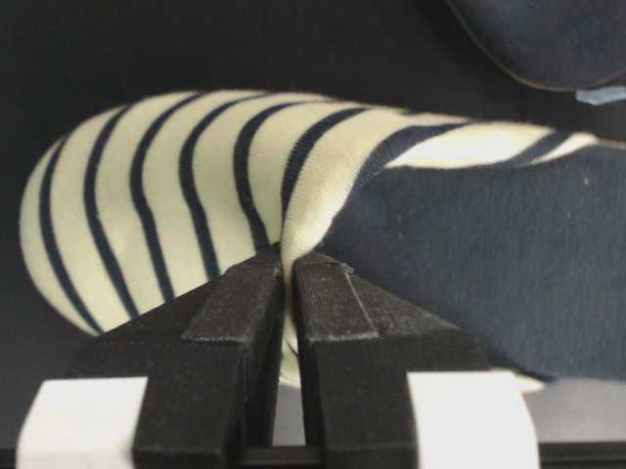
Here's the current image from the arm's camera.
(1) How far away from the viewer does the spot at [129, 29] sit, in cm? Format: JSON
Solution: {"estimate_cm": 23.4}
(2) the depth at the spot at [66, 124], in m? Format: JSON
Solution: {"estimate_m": 0.241}
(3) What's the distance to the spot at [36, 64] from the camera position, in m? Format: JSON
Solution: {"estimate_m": 0.237}
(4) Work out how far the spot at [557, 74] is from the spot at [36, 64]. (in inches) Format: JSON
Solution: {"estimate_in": 7.5}
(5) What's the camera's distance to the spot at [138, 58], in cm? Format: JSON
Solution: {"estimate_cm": 23.6}
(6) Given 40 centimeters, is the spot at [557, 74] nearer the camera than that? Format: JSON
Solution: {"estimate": true}
